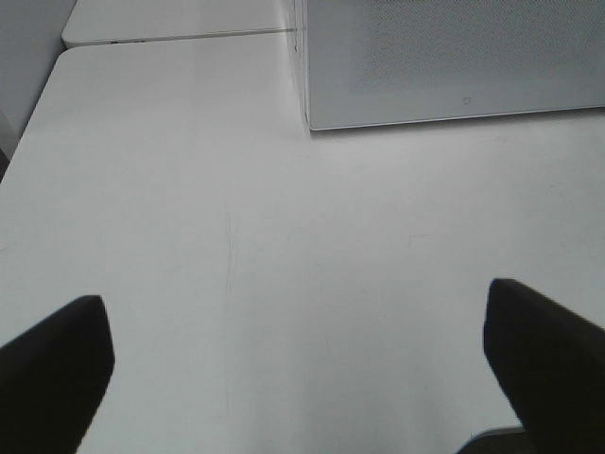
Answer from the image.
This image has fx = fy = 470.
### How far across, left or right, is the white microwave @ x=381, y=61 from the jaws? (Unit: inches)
Close to 3.5 inches right.

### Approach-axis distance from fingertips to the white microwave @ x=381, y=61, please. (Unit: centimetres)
Something like 40.3 centimetres.

